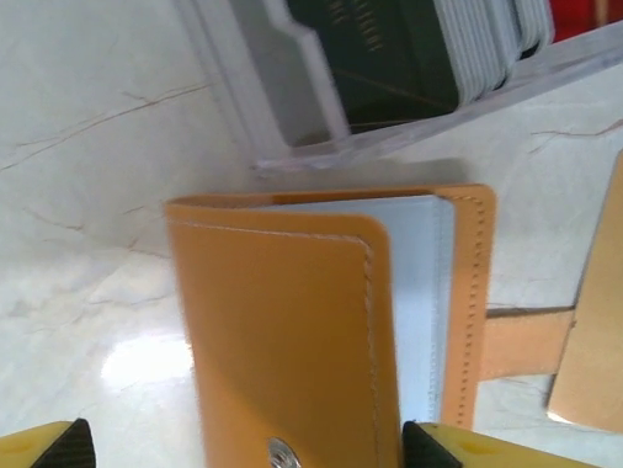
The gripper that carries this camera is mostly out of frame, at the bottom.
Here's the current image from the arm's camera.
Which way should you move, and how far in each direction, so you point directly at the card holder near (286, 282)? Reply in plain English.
Translate 0.007 meters to the right and 0.031 meters up.
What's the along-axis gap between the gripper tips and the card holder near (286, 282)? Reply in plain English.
0.010 meters.
